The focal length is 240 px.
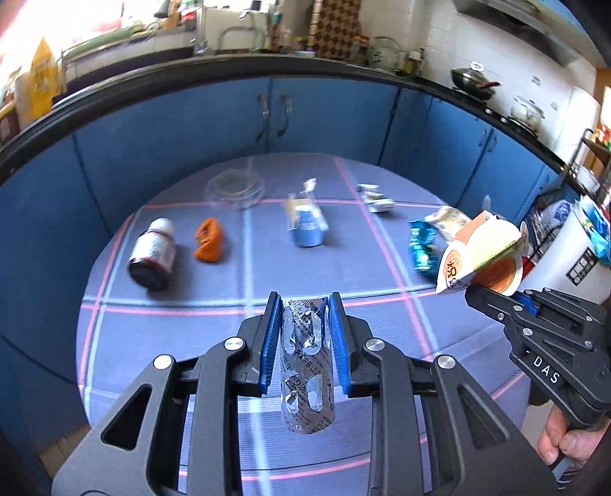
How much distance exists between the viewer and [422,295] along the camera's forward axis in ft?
0.77

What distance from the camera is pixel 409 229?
311mm

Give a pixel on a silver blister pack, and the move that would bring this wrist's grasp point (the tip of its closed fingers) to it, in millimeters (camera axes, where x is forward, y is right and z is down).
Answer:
(307, 366), offset (-32, 2, 22)

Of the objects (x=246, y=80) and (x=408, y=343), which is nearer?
(x=408, y=343)

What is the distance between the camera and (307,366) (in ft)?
0.33

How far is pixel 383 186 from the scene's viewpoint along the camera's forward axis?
15.06 inches

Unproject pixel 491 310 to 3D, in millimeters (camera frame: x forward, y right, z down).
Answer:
(121, 129, 45)

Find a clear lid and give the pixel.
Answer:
(235, 187)

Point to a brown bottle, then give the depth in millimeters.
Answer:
(152, 251), 182 millimeters

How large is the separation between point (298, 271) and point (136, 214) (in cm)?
23.9

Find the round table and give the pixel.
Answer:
(212, 340)

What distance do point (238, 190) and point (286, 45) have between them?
92.0 cm

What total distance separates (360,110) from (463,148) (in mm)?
762

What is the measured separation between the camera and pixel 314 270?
244 millimetres

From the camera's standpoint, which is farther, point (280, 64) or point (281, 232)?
point (280, 64)

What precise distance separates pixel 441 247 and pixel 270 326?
11.62 inches

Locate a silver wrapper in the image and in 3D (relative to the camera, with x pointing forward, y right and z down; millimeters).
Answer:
(376,198), at (346, 110, -70)

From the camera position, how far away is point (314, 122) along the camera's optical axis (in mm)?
560

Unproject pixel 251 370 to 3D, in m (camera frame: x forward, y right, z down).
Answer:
(0.068, -0.017, 0.041)

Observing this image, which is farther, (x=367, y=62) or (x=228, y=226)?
(x=367, y=62)

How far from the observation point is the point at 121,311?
0.570 ft

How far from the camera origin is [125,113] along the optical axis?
8.66 inches

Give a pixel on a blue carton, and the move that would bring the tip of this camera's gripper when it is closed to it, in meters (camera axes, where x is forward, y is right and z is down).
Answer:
[305,225], offset (0.126, 0.001, -0.056)
